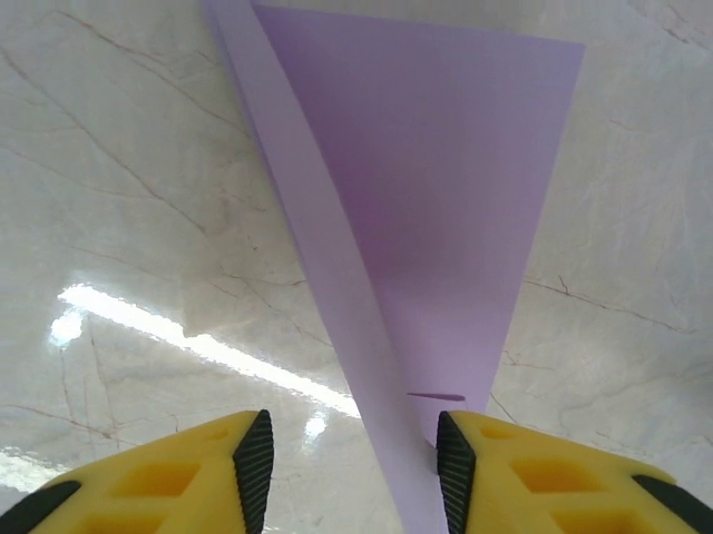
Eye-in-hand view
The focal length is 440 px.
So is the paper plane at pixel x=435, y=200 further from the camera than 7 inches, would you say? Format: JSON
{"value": false}
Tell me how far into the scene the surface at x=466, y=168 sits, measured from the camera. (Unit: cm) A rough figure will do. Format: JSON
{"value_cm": 12}
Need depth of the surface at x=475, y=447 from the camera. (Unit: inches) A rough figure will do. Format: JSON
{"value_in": 3}
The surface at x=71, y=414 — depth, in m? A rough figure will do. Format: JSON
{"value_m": 0.12}
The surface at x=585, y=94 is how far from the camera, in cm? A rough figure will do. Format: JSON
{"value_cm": 12}
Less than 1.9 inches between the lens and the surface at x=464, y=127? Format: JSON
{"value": false}
